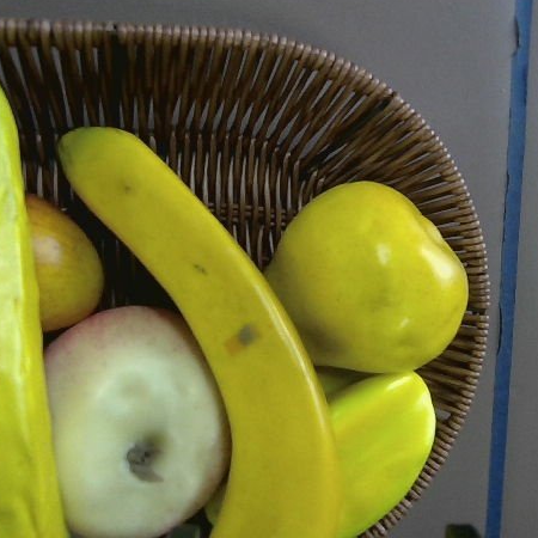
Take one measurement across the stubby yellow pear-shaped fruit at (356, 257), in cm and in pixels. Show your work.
True span ≈ 7.5 cm
Edges: (322, 194), (418, 368)
Span in pixels = √((418 − 322)² + (368 − 194)²) = 199 px
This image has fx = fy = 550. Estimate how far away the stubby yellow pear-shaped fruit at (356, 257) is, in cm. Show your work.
Depth = focal length × true span / span in pixels = 550 × 7.5 / 199 = 20.7 cm
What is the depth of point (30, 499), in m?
0.141
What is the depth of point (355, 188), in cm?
21.3
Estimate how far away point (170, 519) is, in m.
0.184
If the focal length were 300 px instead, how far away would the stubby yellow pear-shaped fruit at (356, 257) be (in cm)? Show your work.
Depth = focal length × true span / span in pixels = 300 × 7.5 / 199 = 11.3 cm
